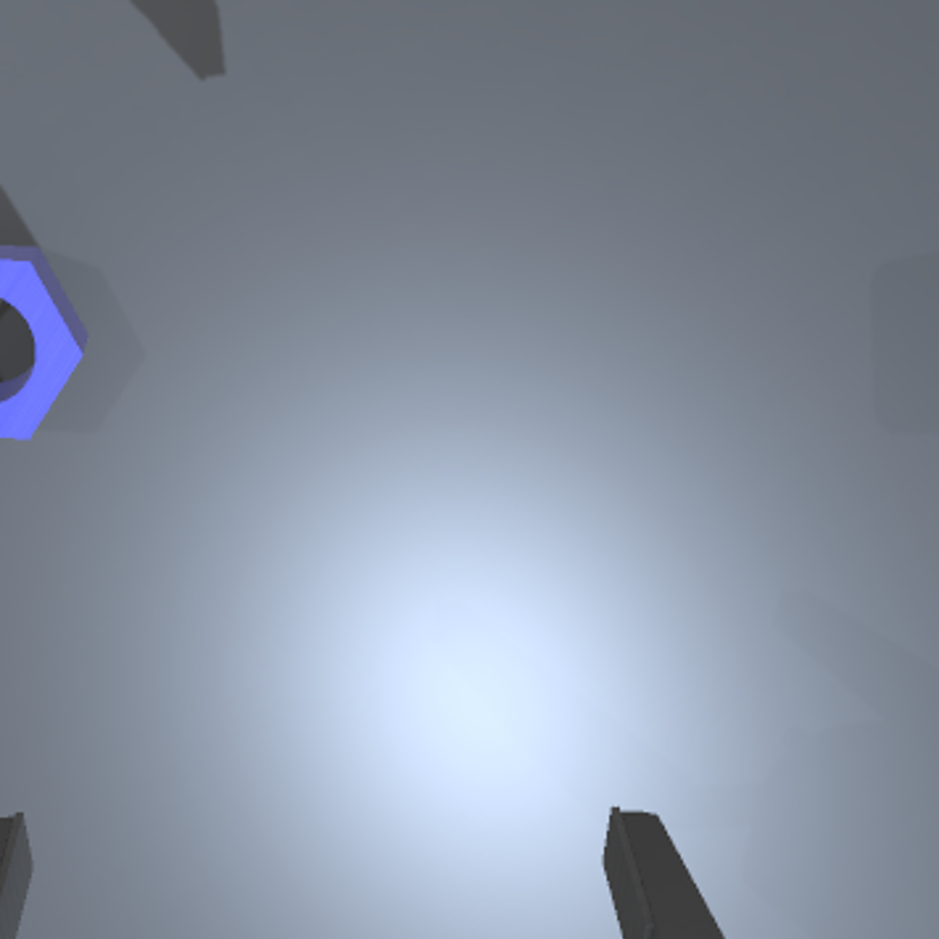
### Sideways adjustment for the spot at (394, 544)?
Right 1.7 cm

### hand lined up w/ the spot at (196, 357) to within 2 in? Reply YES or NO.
YES

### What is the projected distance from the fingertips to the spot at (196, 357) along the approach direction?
Roughly 11.8 cm

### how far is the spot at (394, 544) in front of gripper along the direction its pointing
Roughly 11.4 cm

